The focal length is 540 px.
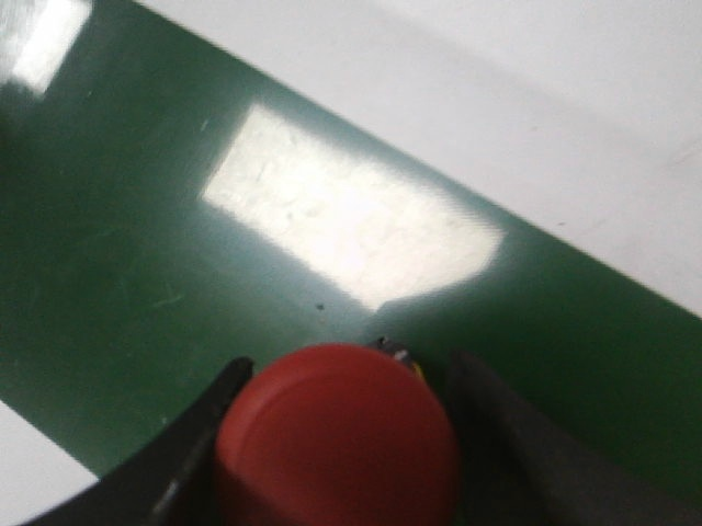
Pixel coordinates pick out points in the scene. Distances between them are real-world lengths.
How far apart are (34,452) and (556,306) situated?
24.9 cm

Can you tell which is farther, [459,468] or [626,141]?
[626,141]

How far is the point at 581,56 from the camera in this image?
24.4 cm

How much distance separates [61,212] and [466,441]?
0.172 metres

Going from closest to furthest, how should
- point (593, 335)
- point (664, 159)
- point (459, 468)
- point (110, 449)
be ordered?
point (459, 468), point (593, 335), point (110, 449), point (664, 159)

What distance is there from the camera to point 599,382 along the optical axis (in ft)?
0.526

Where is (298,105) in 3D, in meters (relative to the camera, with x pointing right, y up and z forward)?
(-0.017, 0.050, 0.185)

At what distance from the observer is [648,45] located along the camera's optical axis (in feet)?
0.789

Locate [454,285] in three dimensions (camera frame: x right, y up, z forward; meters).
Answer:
(0.034, -0.011, 0.170)

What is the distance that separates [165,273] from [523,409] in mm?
136

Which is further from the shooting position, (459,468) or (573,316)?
(573,316)

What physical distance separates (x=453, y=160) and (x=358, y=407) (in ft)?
0.604

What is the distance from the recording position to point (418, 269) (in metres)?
0.173

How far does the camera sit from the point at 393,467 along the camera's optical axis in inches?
3.02

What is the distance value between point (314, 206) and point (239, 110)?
1.73 inches

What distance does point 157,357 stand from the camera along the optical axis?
183mm

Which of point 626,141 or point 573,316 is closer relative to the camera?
point 573,316

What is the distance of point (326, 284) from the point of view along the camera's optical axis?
6.98 inches

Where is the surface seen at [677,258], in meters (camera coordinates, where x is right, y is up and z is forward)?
(0.137, -0.003, 0.227)

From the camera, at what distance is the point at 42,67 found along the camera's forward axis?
0.204 meters

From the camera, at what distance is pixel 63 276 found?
192 millimetres

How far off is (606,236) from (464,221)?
0.309 feet

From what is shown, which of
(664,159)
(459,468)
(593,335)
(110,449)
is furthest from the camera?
(664,159)
